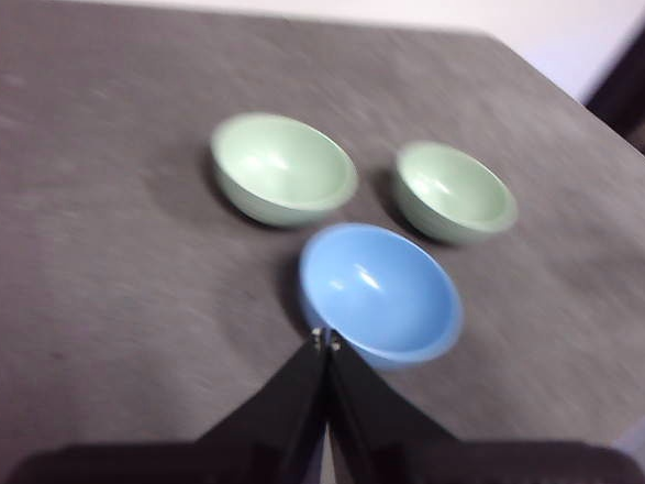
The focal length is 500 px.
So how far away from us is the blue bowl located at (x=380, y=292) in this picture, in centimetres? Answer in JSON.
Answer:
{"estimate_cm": 46.4}
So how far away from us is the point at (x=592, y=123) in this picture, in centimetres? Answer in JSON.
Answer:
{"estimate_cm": 97.8}
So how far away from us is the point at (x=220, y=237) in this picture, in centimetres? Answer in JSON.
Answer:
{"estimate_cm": 46.9}
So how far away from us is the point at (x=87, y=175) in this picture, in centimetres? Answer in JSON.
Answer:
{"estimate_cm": 46.8}
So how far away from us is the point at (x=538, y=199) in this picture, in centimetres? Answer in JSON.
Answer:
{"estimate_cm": 70.5}
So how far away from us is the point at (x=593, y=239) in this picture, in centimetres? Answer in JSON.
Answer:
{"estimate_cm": 67.8}
